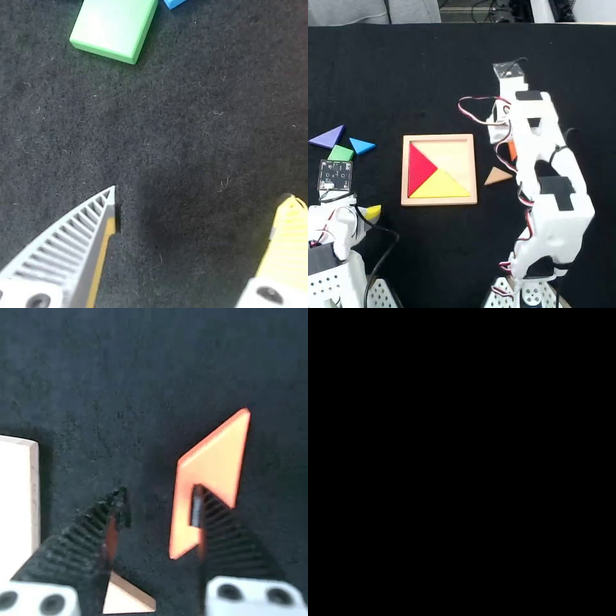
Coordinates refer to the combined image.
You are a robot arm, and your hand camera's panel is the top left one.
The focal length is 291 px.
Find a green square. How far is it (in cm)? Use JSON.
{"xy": [115, 25], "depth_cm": 14.1}
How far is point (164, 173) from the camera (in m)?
0.14
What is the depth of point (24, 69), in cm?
15.9
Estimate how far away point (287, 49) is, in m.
0.13
